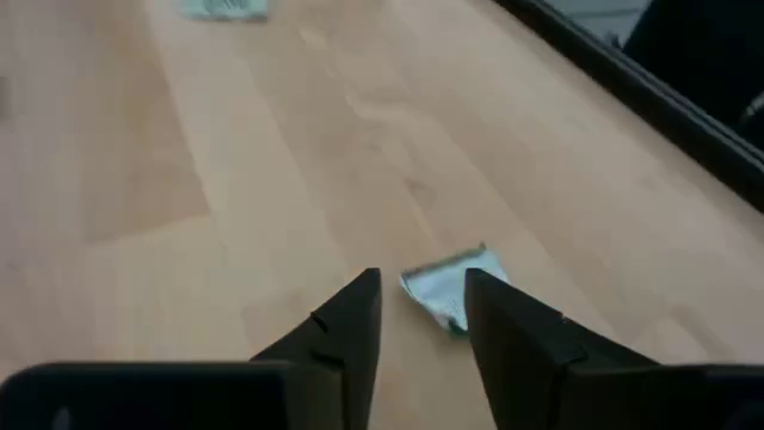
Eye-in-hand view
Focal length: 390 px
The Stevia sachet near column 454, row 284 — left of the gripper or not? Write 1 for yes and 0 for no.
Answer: 0
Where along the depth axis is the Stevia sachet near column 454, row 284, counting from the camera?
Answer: 166 mm, roughly.
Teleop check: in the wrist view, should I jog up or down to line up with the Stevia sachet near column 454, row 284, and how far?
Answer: I'd say 30 mm down.
